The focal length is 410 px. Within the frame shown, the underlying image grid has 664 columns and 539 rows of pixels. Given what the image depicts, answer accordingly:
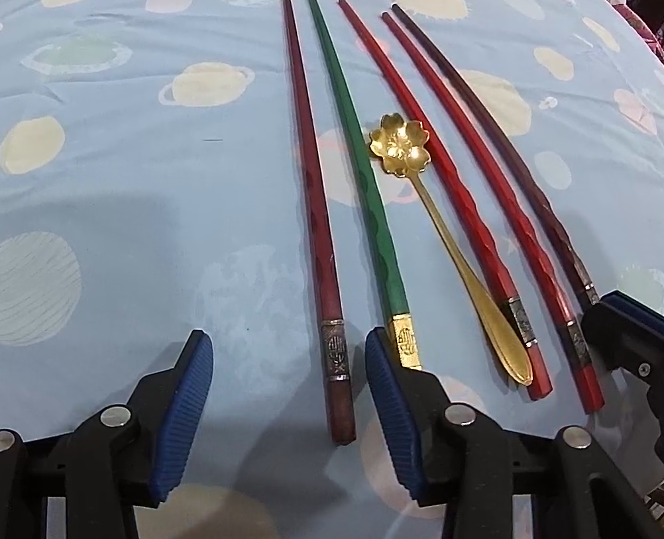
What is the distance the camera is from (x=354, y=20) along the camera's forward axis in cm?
20.5

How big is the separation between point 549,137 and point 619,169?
57 millimetres

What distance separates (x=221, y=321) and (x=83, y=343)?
49mm

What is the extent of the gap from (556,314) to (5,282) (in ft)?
0.715

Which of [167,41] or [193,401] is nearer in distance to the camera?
[193,401]

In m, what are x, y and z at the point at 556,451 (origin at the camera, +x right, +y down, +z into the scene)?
(0.048, 0.039, 0.071)

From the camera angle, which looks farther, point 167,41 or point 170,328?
point 167,41

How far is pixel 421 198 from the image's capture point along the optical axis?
16.3 centimetres

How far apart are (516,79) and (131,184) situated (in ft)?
0.726

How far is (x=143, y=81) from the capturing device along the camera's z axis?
0.165 m

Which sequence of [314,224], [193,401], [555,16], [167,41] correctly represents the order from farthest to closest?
[555,16] > [167,41] > [314,224] > [193,401]

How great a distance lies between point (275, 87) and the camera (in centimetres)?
17.5

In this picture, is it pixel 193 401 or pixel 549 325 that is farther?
pixel 549 325

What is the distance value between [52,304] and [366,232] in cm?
11.9

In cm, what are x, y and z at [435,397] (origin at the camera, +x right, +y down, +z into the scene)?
(2.5, 3.0, 9.1)

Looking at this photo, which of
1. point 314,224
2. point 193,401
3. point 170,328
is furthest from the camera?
point 314,224

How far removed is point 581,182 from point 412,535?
184 mm

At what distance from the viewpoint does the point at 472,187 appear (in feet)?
0.558

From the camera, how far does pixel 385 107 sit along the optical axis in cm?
18.0

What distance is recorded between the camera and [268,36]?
7.49 inches

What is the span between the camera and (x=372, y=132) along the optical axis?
0.164 meters

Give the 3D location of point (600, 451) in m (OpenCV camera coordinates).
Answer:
(0.058, 0.040, 0.067)

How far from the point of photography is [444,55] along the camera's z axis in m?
0.208
